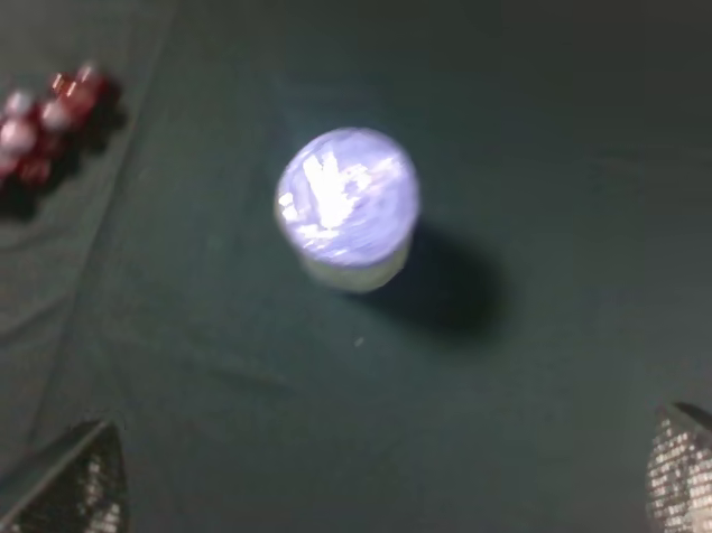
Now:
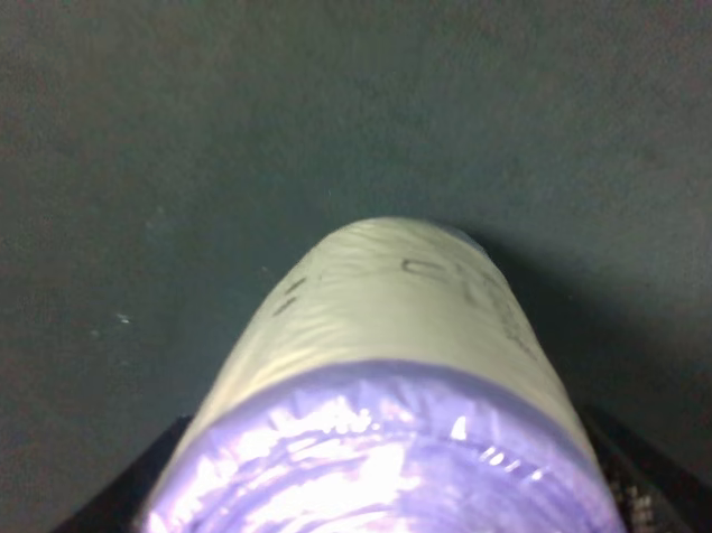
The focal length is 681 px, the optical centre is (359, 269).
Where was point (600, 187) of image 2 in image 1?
[456, 165]
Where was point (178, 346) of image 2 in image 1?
[244, 256]
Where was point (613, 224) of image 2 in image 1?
[465, 183]
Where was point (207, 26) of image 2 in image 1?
[269, 98]
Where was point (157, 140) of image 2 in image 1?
[241, 149]
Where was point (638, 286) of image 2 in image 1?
[481, 214]
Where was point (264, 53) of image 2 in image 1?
[294, 108]
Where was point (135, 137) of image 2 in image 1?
[230, 147]
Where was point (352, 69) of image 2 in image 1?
[336, 115]
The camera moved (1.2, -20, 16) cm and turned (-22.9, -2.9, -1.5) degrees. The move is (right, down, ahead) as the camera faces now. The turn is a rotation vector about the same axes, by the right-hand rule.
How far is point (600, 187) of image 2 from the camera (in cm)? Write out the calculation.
Same point in image 1: (456, 165)
Lens distortion: small
Corrected for the turn = (456, 165) rotated by (22.9, 2.9, 1.5) degrees = (518, -149)
Disparity in y = -149 - 187 = -336 px
Pixels from centre = -149 - 269 = -418 px
Depth = (focal length × move down - pixels from centre × move ahead) / disparity = (681 × (-20) - (-418) × 16) / (-336) = (-13620 - (-6688)) / (-336) = -6932 / (-336) = 20.6 cm
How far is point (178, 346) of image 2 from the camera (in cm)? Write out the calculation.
Same point in image 1: (244, 256)
Lens distortion: small
Corrected for the turn = (244, 256) rotated by (22.9, 2.9, 1.5) degrees = (275, -36)
Disparity in y = -36 - 346 = -382 px
Pixels from centre = -36 - 269 = -305 px
Depth = (focal length × move down - pixels from centre × move ahead) / disparity = (681 × (-20) - (-305) × 16) / (-382) = (-13620 - (-4880)) / (-382) = -8740 / (-382) = 22.9 cm
